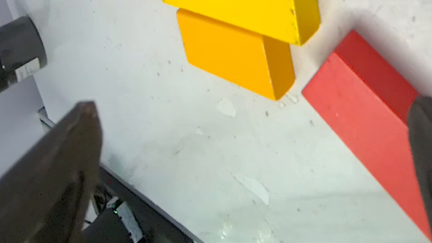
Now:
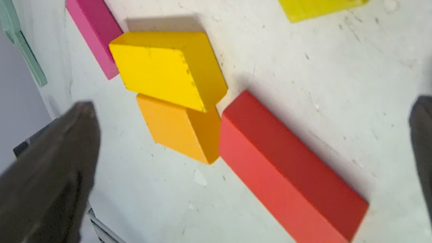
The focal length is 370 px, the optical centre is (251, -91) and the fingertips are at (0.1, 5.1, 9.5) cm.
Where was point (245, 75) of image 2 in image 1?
[359, 12]
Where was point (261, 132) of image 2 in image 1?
[378, 80]
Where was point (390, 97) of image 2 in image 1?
out of view
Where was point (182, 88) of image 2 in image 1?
[271, 13]
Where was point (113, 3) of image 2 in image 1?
out of view
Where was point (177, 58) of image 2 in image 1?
out of view
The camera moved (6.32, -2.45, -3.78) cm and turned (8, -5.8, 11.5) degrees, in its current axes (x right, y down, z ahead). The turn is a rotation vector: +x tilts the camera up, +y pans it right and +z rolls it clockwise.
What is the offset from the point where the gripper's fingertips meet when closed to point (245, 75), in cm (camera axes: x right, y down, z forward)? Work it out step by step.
Same point in image 1: (359, 12)
Lens distortion: small
Corrected for the turn = (359, 12) rotated by (-8, 5.8, -11.5) degrees = (433, 45)
Shift in x = 433 - 245 = 188 px
Pixels from centre = 433 - 251 = 182 px
Depth = (focal length · move right - pixels from centre · move ahead) / shift = (370 · 6.32 - 182 · (-3.78)) / 188 = (2338.4 - (-687.96)) / 188 = 3026.36 / 188 = 16.1 cm
Right of the camera ≈ -0.2 cm
Down from the camera ≈ 6.7 cm
From the fingertips = (right, down, depth) - fingertips = (-0.2, 6.7, 16.1) - (0.1, 5.1, 9.5) = (-0.3, 1.6, 6.6) cm
Between the fingers? no
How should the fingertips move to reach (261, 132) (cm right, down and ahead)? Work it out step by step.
Same point in image 1: (378, 80)
Lens distortion: small
Corrected for the turn = (378, 80) rotated by (-8, 5.8, -11.5) degrees = (475, 120)
Shift in x = 475 - 261 = 214 px
Pixels from centre = 475 - 251 = 224 px
Depth = (focal length · move right - pixels from centre · move ahead) / shift = (370 · 6.32 - 224 · (-3.78)) / 214 = (2338.4 - (-846.72)) / 214 = 3185.12 / 214 = 14.9 cm
Right of the camera ≈ 0.4 cm
Down from the camera ≈ 8.4 cm
From the fingertips = (right, down, depth) - fingertips = (0.4, 8.4, 14.9) - (0.1, 5.1, 9.5) = (0.3, 3.3, 5.4) cm
Between the fingers? no
